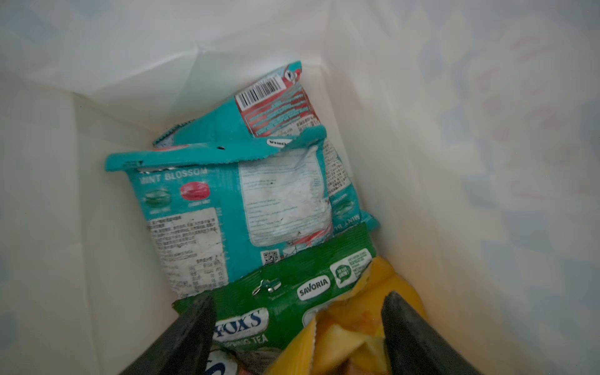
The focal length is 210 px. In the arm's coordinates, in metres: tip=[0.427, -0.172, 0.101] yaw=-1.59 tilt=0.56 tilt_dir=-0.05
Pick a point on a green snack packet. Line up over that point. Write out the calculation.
Green snack packet: at (279, 302)
Spot straight below the gripper: (294, 278)
Error right in the picture ≈ -0.010 m
Error up in the picture ≈ -0.013 m
Picture right, in the arm's axes = (cos(yaw), sin(yaw)) = (cos(-1.59), sin(-1.59)) = (-0.019, -1.000)
Picture up, in the arm's axes = (-sin(yaw), cos(yaw)) = (1.000, -0.019)
Move = error right · picture right + error up · picture up = -0.010 · (-0.019, -1.000) + (-0.013) · (1.000, -0.019) = (-0.013, 0.010) m
Goal = tip + move = (0.427, -0.172) + (-0.013, 0.010) = (0.414, -0.162) m
Distance to move = √((-0.013)² + 0.010²) = 0.016 m
Already lined up (within 0.02 m)? 0.016 < 0.02, so yes
